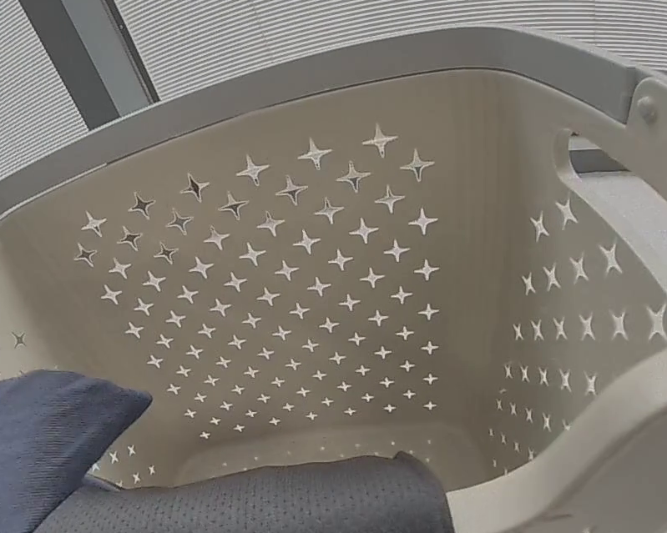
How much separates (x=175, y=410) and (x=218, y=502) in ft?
1.210

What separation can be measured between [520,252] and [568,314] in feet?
0.180

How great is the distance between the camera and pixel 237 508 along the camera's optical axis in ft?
0.236

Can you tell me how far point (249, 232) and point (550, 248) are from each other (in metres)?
0.189

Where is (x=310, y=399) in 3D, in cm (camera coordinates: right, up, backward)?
(-2.0, -13.1, -41.9)

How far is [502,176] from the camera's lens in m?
0.263

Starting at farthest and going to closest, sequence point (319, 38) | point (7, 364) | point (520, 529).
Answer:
point (319, 38)
point (7, 364)
point (520, 529)

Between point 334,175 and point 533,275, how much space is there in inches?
5.31

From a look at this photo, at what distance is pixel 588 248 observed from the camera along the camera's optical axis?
202 millimetres

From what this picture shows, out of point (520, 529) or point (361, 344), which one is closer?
point (520, 529)

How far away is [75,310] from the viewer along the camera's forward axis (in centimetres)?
31.0

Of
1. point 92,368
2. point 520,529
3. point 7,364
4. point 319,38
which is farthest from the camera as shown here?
point 319,38

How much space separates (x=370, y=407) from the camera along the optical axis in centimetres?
42.7

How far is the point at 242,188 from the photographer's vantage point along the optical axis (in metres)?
0.290

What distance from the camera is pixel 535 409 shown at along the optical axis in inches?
10.58

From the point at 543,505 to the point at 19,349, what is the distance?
0.332 m

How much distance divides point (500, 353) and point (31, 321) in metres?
0.355

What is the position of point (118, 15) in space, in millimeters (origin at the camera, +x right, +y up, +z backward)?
(-357, 484, -715)

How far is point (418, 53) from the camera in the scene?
0.249 metres

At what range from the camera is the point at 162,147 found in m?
0.269

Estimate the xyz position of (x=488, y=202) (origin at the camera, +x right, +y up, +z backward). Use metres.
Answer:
(0.096, 0.042, -0.279)

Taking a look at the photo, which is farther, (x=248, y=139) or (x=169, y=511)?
(x=248, y=139)
